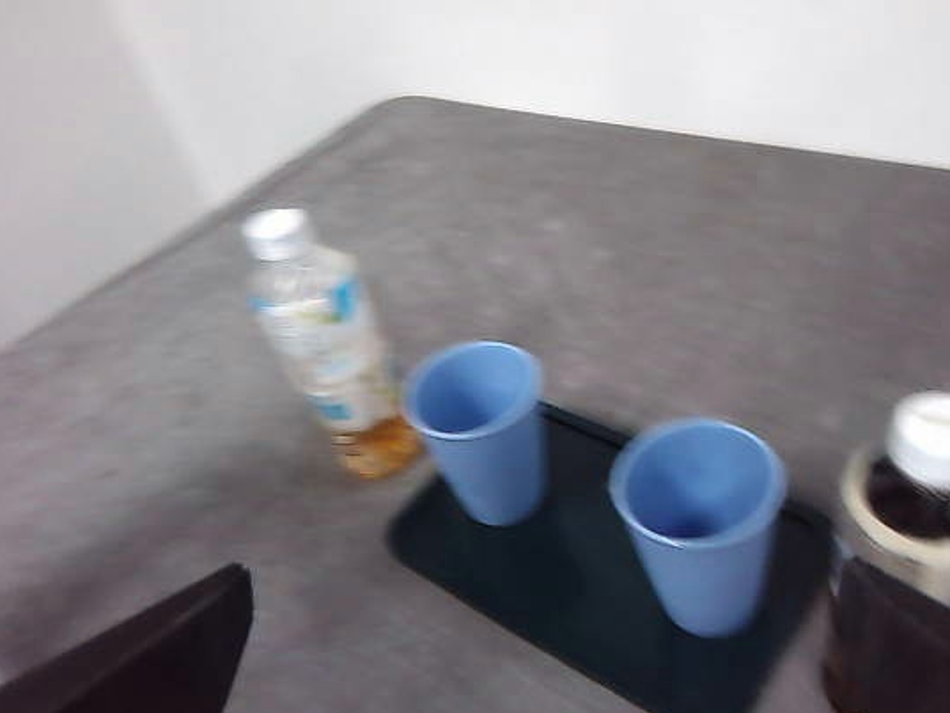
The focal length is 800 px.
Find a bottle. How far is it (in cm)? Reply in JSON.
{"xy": [311, 304], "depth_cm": 47.7}
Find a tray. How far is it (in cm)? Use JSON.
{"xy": [559, 579], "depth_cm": 49.5}
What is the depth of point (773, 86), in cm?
76.1
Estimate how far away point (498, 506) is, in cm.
51.6
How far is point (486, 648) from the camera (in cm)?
47.6
